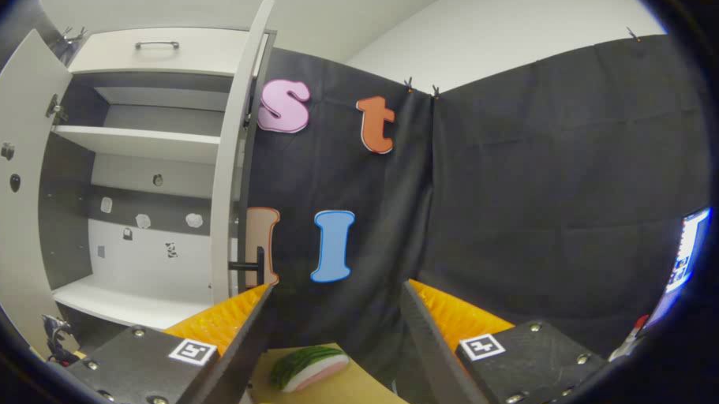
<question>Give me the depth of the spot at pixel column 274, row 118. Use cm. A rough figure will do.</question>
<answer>80</answer>
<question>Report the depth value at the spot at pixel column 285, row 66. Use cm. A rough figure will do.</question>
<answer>82</answer>
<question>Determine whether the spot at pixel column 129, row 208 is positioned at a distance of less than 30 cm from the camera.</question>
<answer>No.</answer>
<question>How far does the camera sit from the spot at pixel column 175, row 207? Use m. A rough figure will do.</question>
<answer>0.61</answer>
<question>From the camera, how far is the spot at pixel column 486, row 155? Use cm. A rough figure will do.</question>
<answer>89</answer>
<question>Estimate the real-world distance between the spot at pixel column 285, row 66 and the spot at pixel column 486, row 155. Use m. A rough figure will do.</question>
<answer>0.88</answer>
